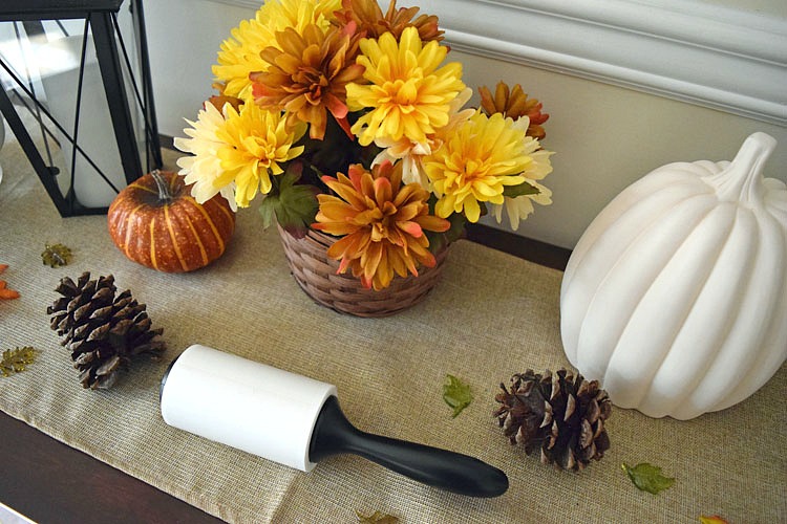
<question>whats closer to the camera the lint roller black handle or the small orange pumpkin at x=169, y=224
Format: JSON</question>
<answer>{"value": "lint roller black handle"}</answer>
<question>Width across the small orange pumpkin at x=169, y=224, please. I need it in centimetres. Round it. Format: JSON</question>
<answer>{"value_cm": 9}</answer>
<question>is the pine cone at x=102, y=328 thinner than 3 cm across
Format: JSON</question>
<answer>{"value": false}</answer>
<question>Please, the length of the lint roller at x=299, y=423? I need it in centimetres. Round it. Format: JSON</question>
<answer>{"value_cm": 23}</answer>
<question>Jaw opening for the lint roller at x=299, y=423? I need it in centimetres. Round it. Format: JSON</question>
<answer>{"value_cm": 6}</answer>
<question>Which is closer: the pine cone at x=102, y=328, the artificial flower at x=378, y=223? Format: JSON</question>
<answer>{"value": "artificial flower"}</answer>
